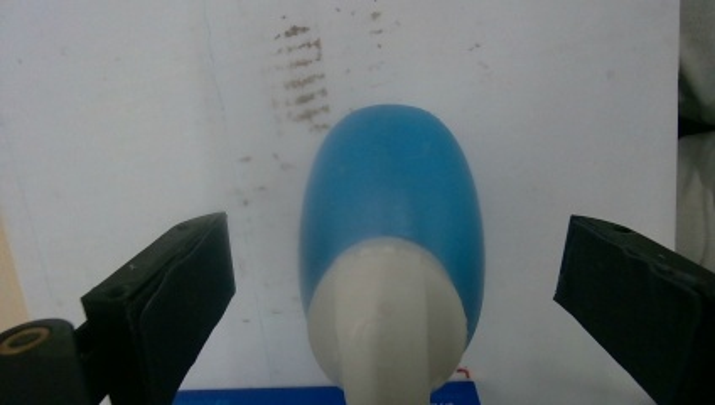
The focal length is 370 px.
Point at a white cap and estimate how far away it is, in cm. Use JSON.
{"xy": [385, 311], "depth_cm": 6.9}
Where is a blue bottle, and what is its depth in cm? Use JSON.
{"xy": [393, 245], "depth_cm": 7.8}
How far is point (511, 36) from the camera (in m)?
0.23
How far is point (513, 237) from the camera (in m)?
0.25
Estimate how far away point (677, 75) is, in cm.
22.7
